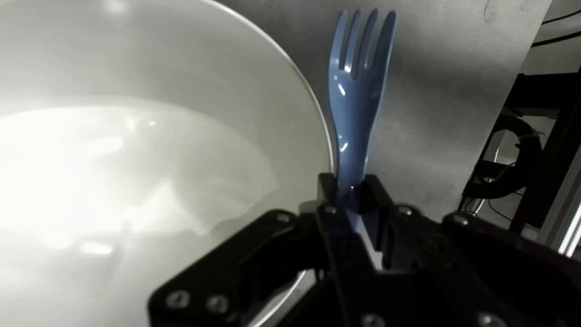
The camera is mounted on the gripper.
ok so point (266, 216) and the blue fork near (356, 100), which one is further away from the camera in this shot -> The blue fork near (356, 100), it's more distant.
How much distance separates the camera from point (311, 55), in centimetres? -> Approximately 24.1 centimetres.
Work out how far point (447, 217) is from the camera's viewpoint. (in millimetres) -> Depth: 126 millimetres.
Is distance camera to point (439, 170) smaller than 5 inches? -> no
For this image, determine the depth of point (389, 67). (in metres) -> That's 0.264 metres.
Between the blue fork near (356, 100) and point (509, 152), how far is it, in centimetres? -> Just about 51.7 centimetres.
